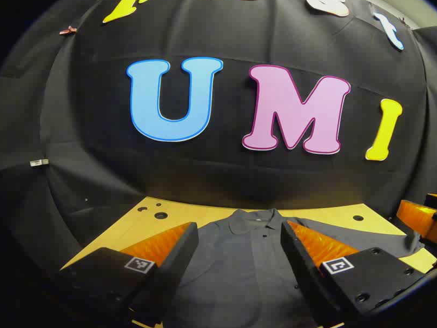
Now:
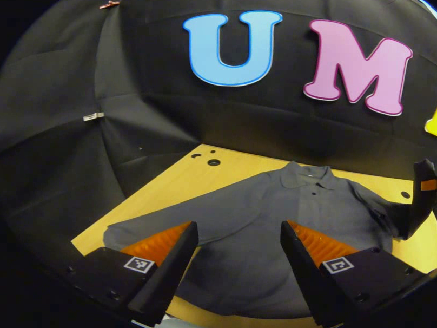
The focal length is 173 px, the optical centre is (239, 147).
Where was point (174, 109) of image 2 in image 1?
[116, 160]
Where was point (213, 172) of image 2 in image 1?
[162, 224]
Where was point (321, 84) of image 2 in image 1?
[259, 135]
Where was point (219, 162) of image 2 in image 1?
[166, 214]
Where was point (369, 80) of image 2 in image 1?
[305, 124]
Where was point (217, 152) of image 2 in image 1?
[163, 205]
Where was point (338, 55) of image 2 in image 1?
[275, 103]
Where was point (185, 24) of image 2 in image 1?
[129, 70]
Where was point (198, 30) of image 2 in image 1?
[141, 78]
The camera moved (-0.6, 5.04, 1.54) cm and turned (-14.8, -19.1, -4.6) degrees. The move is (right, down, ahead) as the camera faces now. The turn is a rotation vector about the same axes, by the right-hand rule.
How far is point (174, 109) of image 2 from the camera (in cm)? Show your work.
In image 1: (116, 160)
Lens distortion: too large to triangulate
Depth by eye ≈ 71.6 cm
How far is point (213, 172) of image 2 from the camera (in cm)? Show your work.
In image 1: (162, 224)
Lens distortion: too large to triangulate
Depth by eye ≈ 63.4 cm
